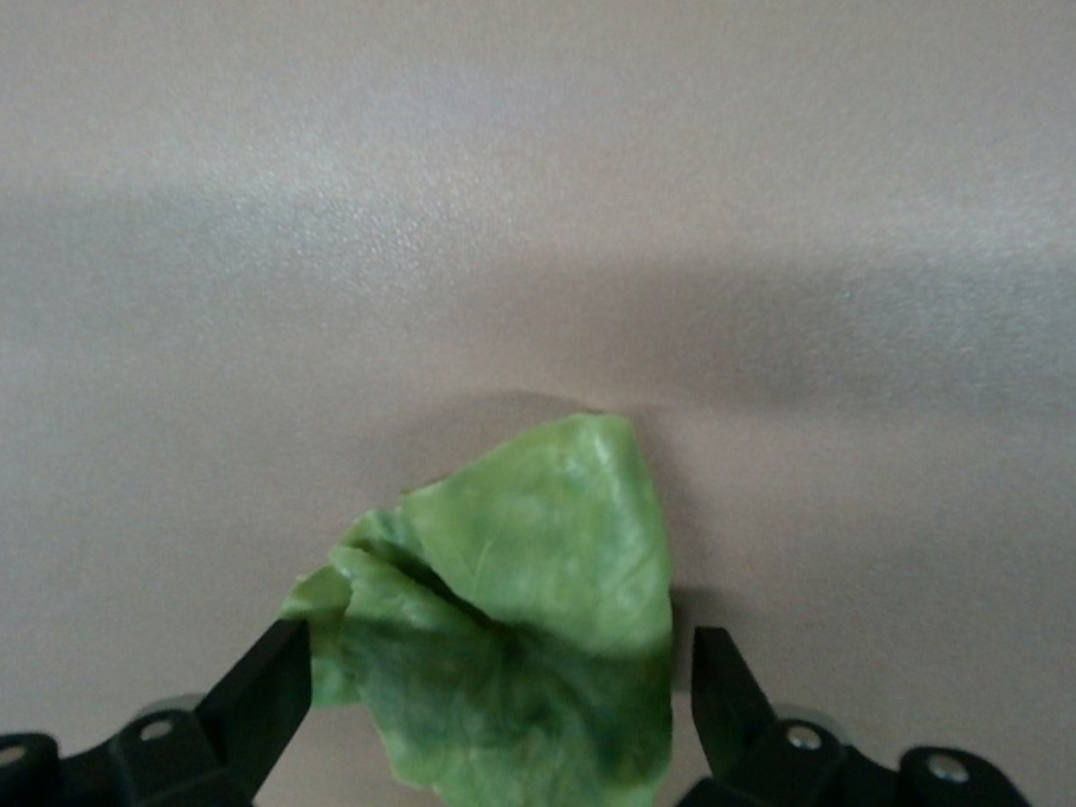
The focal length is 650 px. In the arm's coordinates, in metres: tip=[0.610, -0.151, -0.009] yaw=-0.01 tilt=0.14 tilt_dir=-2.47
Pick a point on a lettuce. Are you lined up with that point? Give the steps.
Lettuce: at (491, 612)
Where the gripper would land: (502, 657)
Offset right in the picture ≈ 0.003 m
Offset up in the picture ≈ 0.025 m
Picture right, in the arm's axes = (cos(yaw), sin(yaw)) = (cos(-0.01), sin(-0.01)) = (1.000, -0.010)
Picture up, in the arm's axes = (-sin(yaw), cos(yaw)) = (0.010, 1.000)
Move = offset right · picture right + offset up · picture up = 0.003 · (1.000, -0.010) + 0.025 · (0.010, 1.000) = (0.003, 0.025) m
Target = tip + move = (0.610, -0.151) + (0.003, 0.025) = (0.613, -0.126) m
Distance to move = √(0.003² + 0.025²) = 0.025 m
Lined up (within 0.02 m)? 0.025 ≥ 0.02, so no
